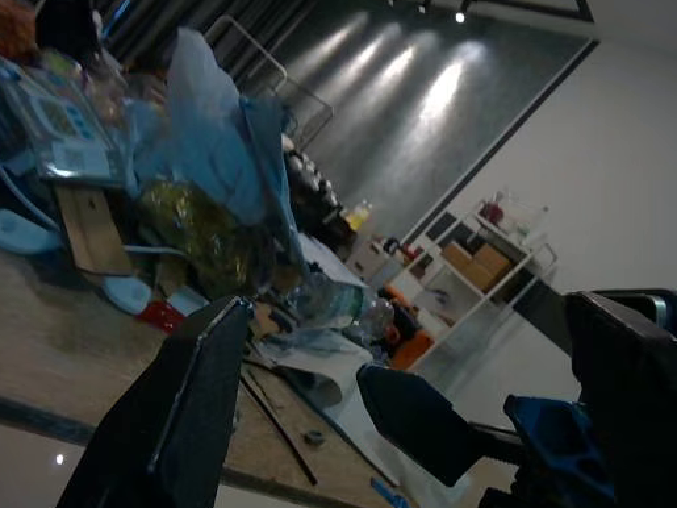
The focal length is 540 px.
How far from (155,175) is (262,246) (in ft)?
0.402

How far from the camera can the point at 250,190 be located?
1.686 ft

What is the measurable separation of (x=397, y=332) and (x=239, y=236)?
453 mm

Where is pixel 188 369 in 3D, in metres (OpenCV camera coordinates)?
(-0.022, 0.017, 0.078)

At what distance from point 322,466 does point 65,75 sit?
385 mm

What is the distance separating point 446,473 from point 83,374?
0.208 metres

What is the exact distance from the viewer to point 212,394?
0.274ft

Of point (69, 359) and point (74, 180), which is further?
point (74, 180)

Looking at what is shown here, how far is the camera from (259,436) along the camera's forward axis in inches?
15.52

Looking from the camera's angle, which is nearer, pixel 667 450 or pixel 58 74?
pixel 667 450

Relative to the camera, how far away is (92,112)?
442 mm

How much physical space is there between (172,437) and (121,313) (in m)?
0.360

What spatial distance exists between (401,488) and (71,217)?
36.7 cm

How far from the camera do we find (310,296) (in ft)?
2.210

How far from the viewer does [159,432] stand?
0.228 ft

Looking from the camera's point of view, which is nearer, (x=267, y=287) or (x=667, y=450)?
(x=667, y=450)

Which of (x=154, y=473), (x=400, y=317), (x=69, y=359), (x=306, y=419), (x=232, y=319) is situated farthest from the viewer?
(x=400, y=317)

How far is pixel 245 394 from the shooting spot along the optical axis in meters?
0.438

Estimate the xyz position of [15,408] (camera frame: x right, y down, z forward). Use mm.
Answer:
(-152, 73, 258)

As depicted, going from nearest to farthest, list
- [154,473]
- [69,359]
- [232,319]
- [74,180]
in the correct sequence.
[154,473] → [232,319] → [69,359] → [74,180]

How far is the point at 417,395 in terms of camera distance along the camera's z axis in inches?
9.84

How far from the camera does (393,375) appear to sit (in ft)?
0.821

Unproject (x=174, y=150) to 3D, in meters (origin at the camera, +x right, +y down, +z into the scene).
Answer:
(-0.149, -0.094, 0.488)
